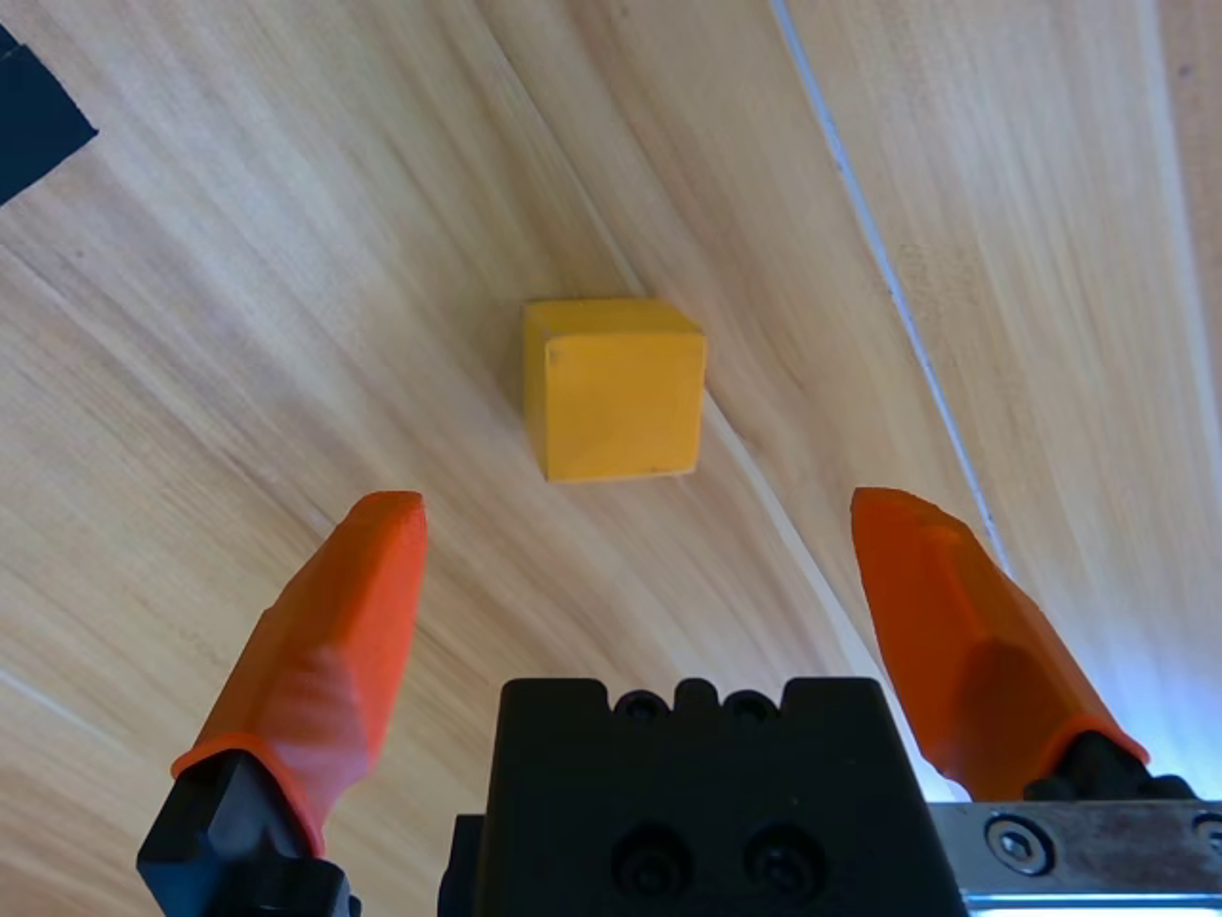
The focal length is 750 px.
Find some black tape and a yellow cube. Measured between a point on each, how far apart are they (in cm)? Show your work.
Black tape: at (29, 115), depth: about 16.3 cm
Yellow cube: at (611, 388), depth: about 18.2 cm
Difference across the image: about 14.1 cm
Depth difference = 18.2 - 16.3 = 1.9 cm
Straight-line distance = sqrt(difference across the image^2 + depth difference^2) = sqrt(14.1^2 + 1.9^2) = 14.2 cm
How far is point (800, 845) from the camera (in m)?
0.07
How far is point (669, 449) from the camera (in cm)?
19.3
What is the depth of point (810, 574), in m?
0.28
